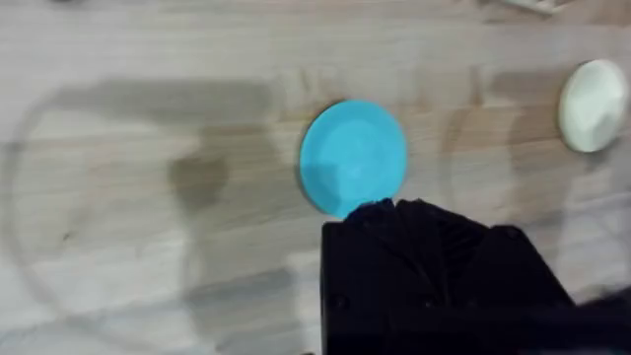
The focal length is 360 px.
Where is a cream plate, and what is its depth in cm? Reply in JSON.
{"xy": [594, 105], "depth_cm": 45.9}
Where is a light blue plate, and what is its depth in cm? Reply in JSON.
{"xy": [352, 157], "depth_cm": 35.3}
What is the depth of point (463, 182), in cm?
41.1
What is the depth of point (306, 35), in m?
0.324
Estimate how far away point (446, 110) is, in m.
0.388
